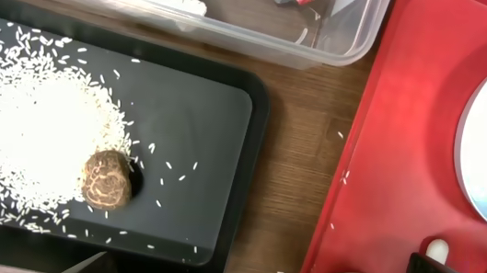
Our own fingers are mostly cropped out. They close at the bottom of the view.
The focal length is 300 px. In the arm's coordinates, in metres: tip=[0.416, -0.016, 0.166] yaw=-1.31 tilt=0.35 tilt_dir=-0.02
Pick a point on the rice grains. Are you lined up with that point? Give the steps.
Rice grains: at (24, 125)
Going straight down, the gripper lands at: (243, 181)
Gap right in the picture ≈ -0.177 m
Gap up in the picture ≈ 0.044 m
Picture right, in the arm's axes = (cos(yaw), sin(yaw)) = (cos(-1.31), sin(-1.31)) = (0.258, -0.966)
Picture up, in the arm's axes = (-sin(yaw), cos(yaw)) = (0.966, 0.258)
Move = gap right * picture right + gap up * picture up = -0.177 * (0.258, -0.966) + 0.044 * (0.966, 0.258) = (-0.003, 0.182) m
New position = tip + move = (0.416, -0.016) + (-0.003, 0.182) = (0.413, 0.166) m
Length of the move = sqrt((-0.003)^2 + 0.182^2) = 0.182 m
Lined up (within 0.02 m)? 0.182 >= 0.02, so no
